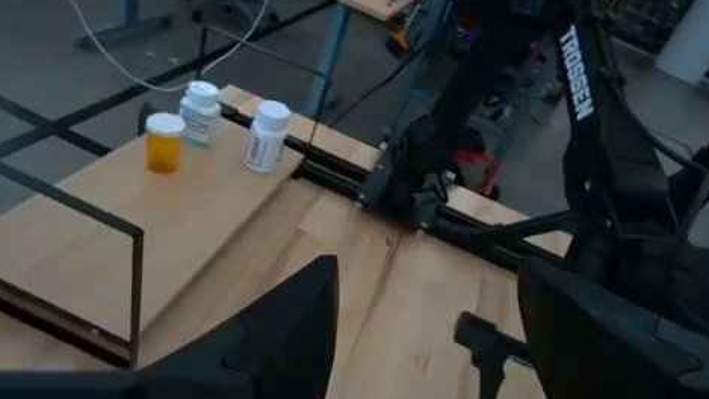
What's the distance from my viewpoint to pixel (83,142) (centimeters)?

It's about 205.0 centimeters away.

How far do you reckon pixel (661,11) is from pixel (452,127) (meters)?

roughly 5.514 meters

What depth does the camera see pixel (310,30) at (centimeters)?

Estimated at 386.3 centimeters.

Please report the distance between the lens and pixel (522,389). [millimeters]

Depth: 595 millimeters.

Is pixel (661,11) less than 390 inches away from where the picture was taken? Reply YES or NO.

YES.

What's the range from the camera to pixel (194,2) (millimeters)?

3542 millimeters from the camera.

